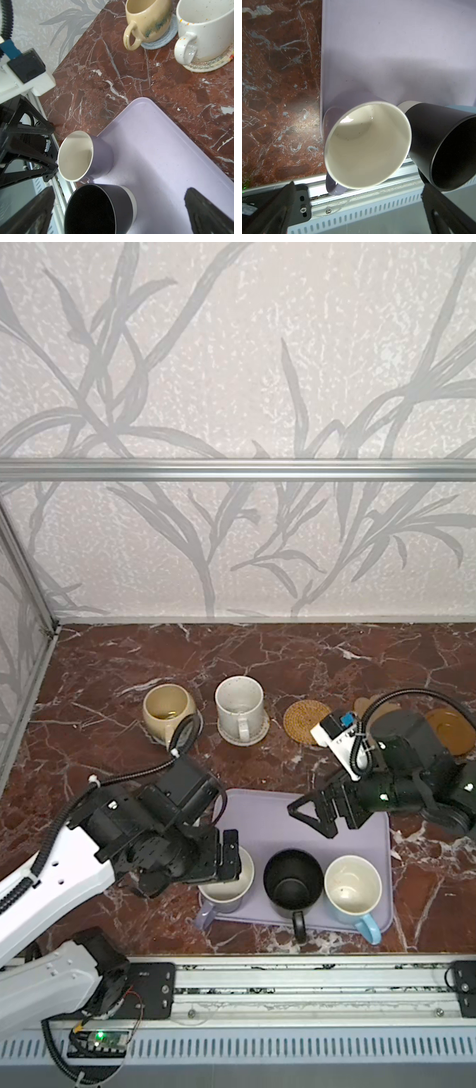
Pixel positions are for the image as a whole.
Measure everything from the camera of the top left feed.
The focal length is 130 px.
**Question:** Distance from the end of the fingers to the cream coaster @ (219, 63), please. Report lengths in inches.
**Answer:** Something like 11.6 inches.

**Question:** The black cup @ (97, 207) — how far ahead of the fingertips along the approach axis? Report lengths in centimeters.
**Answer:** Approximately 9.0 centimeters.

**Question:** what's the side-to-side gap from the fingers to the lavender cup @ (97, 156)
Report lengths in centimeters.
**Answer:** Just about 3.4 centimeters to the left.

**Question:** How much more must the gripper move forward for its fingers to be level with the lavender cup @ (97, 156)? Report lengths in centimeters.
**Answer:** Looks like 12.3 centimeters.

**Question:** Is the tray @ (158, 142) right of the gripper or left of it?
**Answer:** The answer is right.

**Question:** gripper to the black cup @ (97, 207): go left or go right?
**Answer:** My answer: left.

